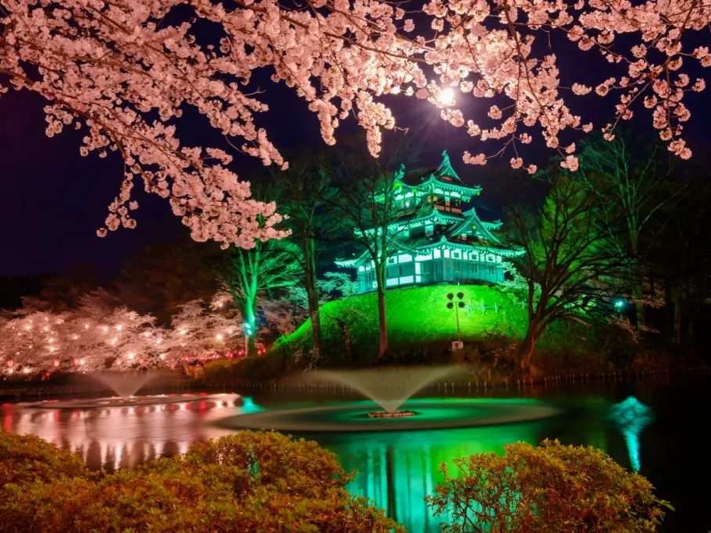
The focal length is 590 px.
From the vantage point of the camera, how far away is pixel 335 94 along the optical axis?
727cm

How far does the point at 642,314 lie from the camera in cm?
3936

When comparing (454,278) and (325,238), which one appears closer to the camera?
(325,238)

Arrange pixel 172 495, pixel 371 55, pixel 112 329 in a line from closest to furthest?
pixel 172 495 < pixel 371 55 < pixel 112 329

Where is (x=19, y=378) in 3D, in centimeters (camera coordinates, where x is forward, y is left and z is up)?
(4770, 2752, -920)

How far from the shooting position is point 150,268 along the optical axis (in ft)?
172

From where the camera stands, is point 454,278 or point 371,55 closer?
point 371,55

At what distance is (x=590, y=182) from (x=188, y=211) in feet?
122

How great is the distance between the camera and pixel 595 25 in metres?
6.39

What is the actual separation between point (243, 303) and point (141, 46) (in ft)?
132

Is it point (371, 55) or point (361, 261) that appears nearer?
point (371, 55)

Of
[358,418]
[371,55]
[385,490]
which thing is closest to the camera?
[371,55]

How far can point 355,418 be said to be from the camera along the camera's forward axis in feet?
60.4

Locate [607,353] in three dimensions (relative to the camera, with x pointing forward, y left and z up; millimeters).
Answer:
(37454, -15709, -5453)

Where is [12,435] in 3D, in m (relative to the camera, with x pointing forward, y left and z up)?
(7.81, 4.60, -2.26)

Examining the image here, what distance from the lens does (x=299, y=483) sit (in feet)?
18.2

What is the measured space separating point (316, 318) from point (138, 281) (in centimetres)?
2100

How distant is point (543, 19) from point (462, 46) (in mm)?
852

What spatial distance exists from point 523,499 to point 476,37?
4536mm

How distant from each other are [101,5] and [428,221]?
4457cm

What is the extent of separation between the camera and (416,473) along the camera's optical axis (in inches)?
400

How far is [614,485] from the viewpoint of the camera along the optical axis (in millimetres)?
4893

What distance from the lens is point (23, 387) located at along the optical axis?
44052mm
